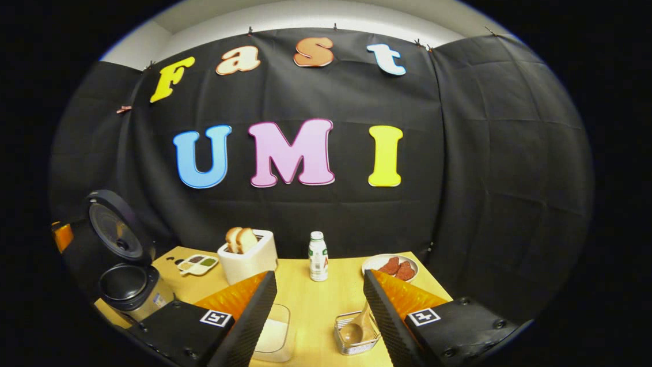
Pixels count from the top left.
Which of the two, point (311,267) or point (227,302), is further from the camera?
point (311,267)
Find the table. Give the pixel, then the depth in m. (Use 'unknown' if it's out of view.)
(313,306), 0.414 m
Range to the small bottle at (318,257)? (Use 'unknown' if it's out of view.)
0.531 m
